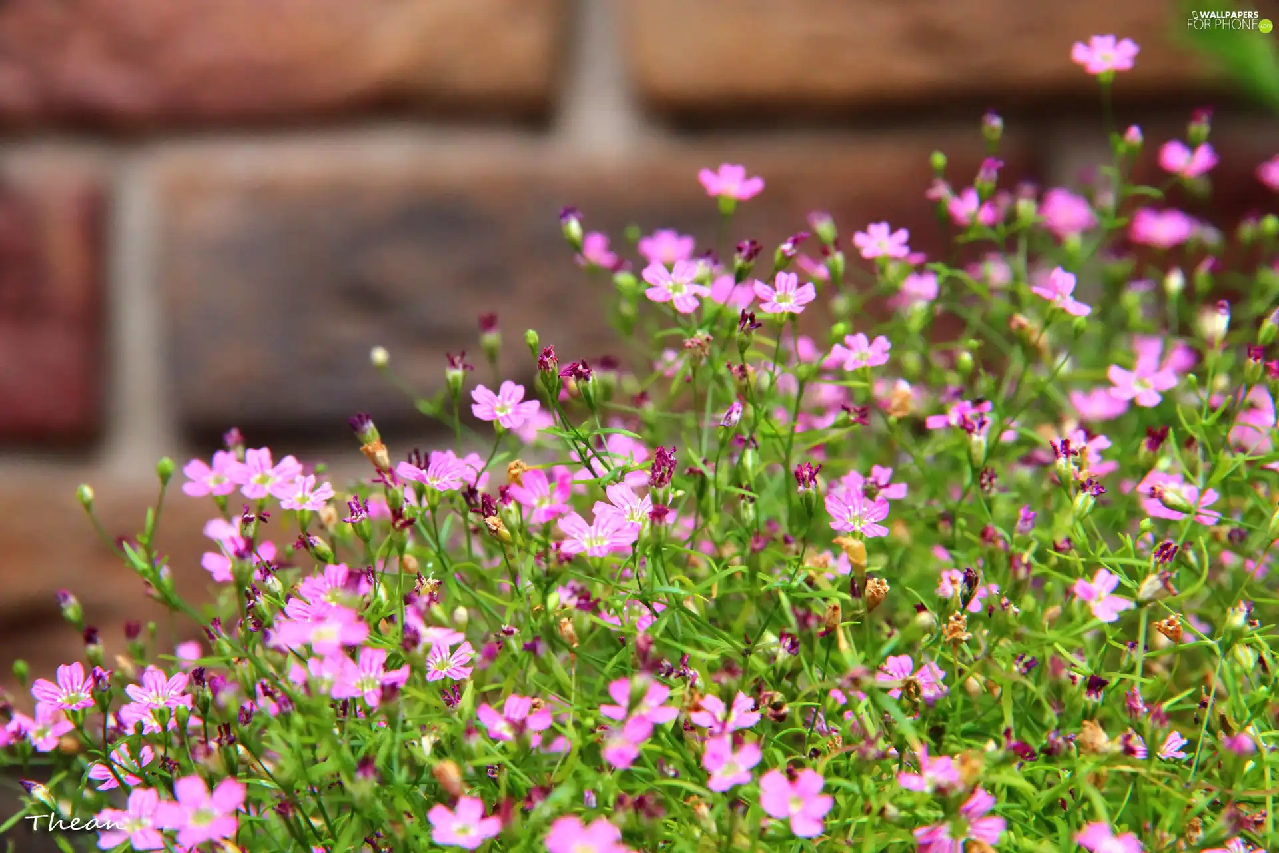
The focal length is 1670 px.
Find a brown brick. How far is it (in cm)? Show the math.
Pixel: (461, 257)
Edges: (173, 315), (1023, 148)
Apparent size = sqrt((1023 - 173)**2 + (315 - 148)**2) = 866 px
True size ~ 20.3 cm
Distance from the camera = focal length * true size / apparent size = 1670 * 20.3 / 866 = 39.1 cm
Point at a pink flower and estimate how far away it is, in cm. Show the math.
Pixel: (797, 801)
Edges: (761, 778), (824, 819)
Apparent size = sqrt((824 - 761)**2 + (819 - 778)**2) = 75 px
True size ~ 1.0 cm
Distance from the camera = focal length * true size / apparent size = 1670 * 1.0 / 75 = 22.3 cm
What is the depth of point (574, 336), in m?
0.39
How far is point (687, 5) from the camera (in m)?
0.39
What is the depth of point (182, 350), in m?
0.39
